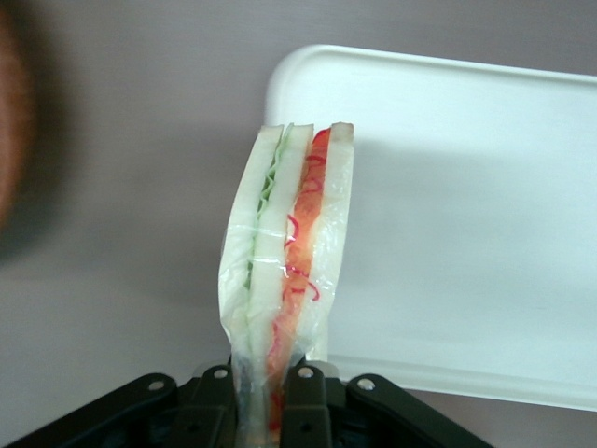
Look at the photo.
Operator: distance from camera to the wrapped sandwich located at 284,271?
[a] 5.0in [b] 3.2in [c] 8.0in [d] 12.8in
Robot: [a] 5.0in
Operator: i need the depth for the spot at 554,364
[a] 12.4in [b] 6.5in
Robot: [a] 12.4in
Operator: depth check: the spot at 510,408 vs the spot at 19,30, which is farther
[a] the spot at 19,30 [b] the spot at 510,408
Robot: [b] the spot at 510,408
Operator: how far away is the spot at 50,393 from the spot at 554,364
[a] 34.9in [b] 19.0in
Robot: [b] 19.0in
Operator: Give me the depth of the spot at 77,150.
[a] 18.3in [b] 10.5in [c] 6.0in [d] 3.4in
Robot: [b] 10.5in
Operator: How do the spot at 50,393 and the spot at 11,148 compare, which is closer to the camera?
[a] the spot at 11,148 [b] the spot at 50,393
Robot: [a] the spot at 11,148
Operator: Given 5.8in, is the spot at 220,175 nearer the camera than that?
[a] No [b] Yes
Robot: [a] No
